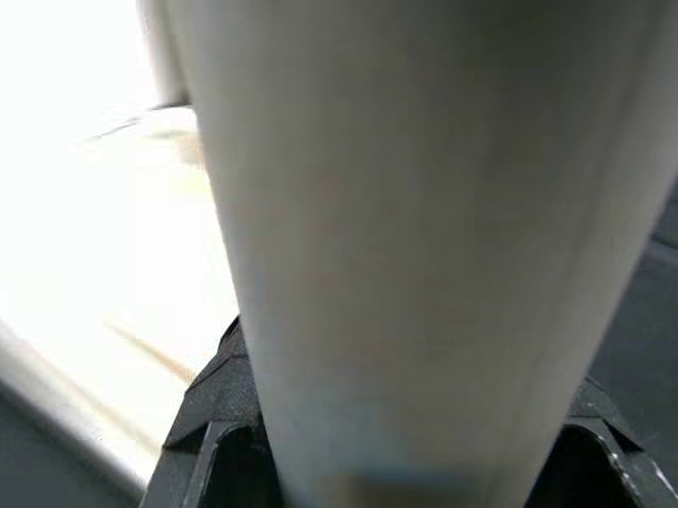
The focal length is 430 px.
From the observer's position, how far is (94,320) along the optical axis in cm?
28.5

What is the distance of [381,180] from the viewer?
0.138 ft

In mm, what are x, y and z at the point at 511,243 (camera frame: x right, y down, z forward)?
(17, -1, 44)

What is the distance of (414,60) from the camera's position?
0.038m

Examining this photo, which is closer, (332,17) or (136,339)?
(332,17)

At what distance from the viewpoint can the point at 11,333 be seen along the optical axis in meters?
0.270

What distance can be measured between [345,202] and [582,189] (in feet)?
0.076

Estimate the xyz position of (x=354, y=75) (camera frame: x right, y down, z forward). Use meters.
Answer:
(0.001, -0.016, 0.039)

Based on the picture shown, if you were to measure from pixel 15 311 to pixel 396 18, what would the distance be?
34.2 centimetres

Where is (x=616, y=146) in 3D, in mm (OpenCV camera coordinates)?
(26, -10, 41)

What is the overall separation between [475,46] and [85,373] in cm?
28.2

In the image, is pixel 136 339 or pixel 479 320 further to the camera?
pixel 136 339

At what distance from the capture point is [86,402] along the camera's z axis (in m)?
0.232

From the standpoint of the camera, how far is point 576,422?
0.061m

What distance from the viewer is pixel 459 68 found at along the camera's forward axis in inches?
1.49

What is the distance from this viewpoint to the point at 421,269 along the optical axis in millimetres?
46

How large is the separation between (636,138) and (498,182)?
1.4 cm

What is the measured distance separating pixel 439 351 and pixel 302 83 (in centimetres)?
3.3

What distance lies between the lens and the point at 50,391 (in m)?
0.238
